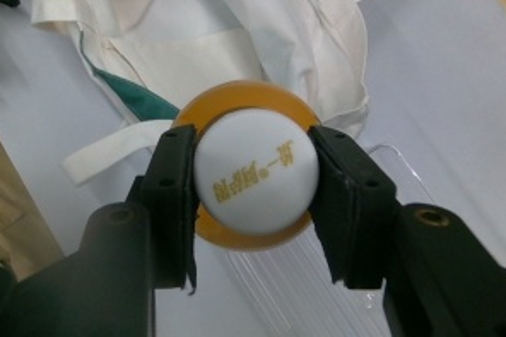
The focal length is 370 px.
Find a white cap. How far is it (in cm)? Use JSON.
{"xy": [255, 158], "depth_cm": 8.8}
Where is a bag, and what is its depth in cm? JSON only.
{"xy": [192, 7], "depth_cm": 37.5}
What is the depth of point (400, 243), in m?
0.066
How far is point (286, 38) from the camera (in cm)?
28.0
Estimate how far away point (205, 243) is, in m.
0.364
